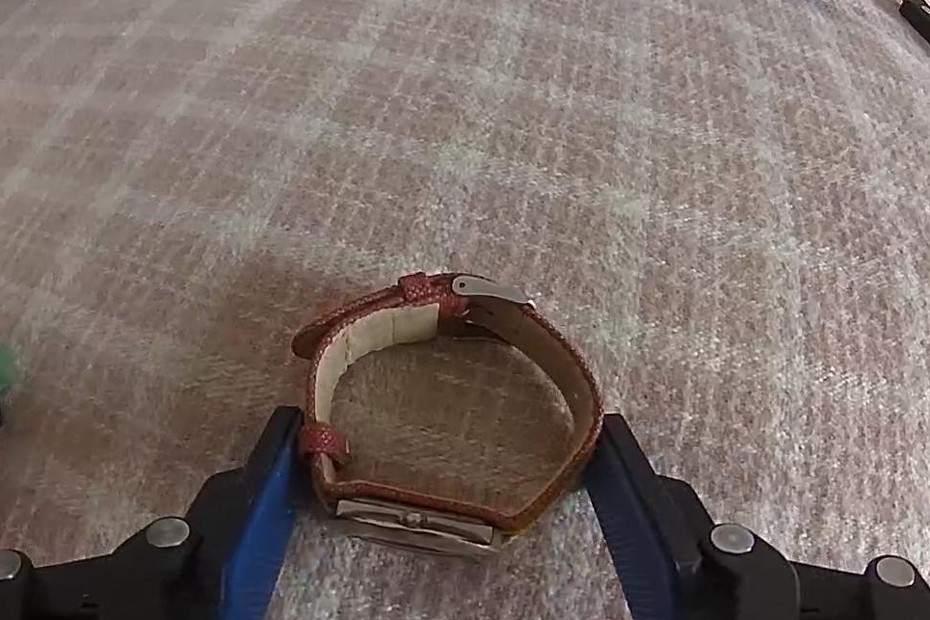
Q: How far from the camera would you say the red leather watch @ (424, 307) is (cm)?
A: 12.5 centimetres.
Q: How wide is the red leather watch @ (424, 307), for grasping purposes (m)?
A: 0.057 metres.
